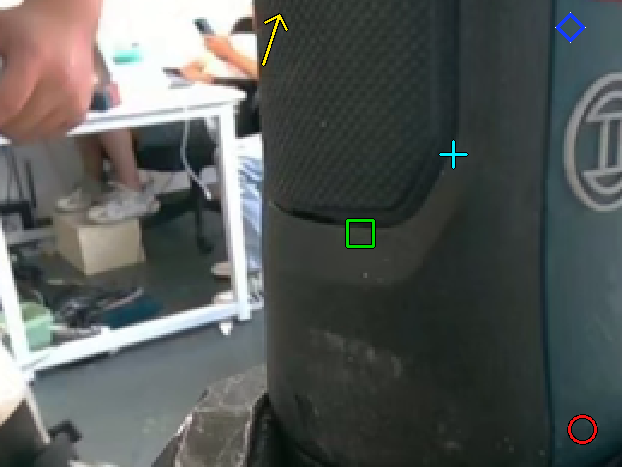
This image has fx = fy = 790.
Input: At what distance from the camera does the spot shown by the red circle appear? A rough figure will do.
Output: About 0.07 m.
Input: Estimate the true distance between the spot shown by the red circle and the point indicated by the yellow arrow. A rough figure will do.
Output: Roughly 0.05 m in a straight line.
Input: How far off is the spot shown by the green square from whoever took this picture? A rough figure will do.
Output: Somewhere near 0.07 m.
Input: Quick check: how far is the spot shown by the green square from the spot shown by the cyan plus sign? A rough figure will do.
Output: My estimate is 0.01 m.
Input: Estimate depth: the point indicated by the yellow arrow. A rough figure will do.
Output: I'd say 0.07 m.
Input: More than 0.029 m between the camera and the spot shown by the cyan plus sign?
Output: Yep.
